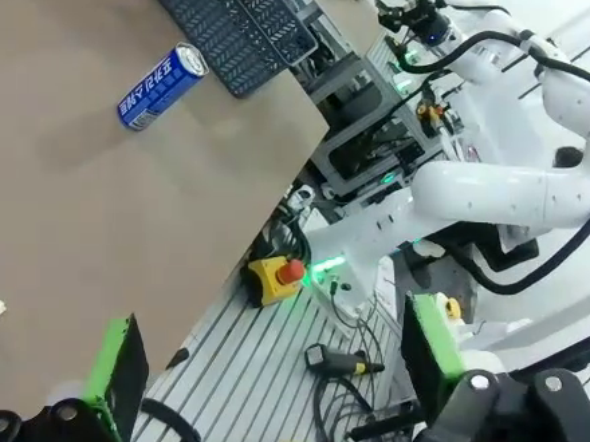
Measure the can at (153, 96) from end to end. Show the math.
Physical size ≈ 13.9 cm
Opposite edges: (125, 125), (199, 51)
Size in the image = √((199 − 125)² + (125 − 51)²) = 105 px
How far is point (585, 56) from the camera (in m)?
3.919
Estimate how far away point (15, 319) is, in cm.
39.3
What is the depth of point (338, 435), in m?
0.837
